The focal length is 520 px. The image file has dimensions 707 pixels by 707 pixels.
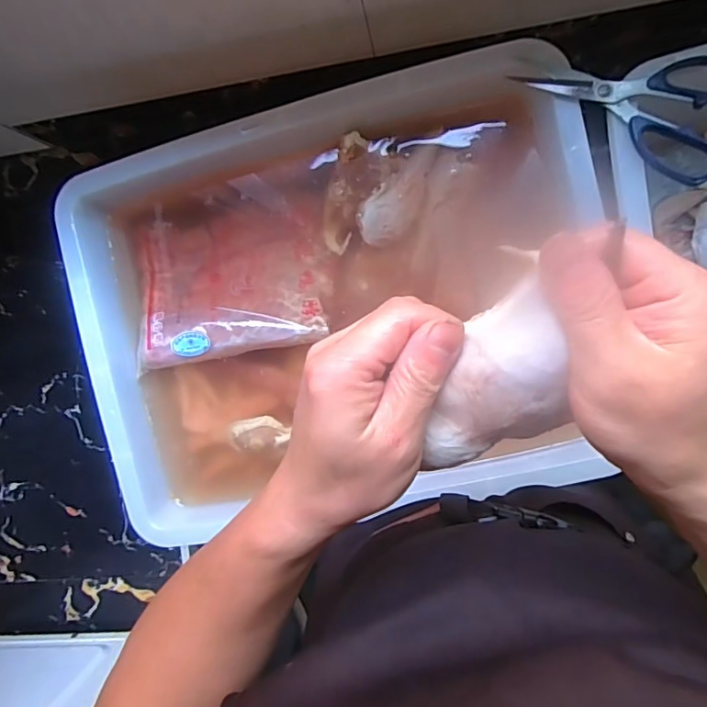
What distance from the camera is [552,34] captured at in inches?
20.11

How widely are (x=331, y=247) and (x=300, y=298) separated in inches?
2.46

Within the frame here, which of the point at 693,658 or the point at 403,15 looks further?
the point at 403,15

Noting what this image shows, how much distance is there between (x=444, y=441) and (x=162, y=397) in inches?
16.48

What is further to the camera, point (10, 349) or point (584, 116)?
point (10, 349)

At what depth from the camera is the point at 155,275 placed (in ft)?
1.81

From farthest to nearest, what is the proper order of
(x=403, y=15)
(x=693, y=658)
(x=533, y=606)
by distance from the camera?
(x=403, y=15), (x=533, y=606), (x=693, y=658)

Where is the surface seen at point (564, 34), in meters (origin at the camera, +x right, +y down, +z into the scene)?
(0.207, -0.314, 0.509)

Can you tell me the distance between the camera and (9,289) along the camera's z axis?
637mm

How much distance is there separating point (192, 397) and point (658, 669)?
487 millimetres

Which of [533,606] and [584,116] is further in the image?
[584,116]

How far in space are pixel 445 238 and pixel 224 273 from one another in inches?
9.25

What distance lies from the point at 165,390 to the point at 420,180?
354mm

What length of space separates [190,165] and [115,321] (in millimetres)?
175

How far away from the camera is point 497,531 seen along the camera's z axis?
34.8 cm

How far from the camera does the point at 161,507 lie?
539 millimetres

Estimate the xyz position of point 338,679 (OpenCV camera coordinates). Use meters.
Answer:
(-0.008, 0.164, 0.259)

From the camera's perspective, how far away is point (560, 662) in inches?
9.13

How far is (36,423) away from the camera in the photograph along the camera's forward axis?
2.204ft

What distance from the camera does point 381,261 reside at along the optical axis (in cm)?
54.0

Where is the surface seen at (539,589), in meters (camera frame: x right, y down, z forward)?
(0.107, 0.135, 0.297)

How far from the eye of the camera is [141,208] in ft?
1.74

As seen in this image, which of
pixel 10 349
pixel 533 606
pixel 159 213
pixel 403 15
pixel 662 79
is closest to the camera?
pixel 533 606
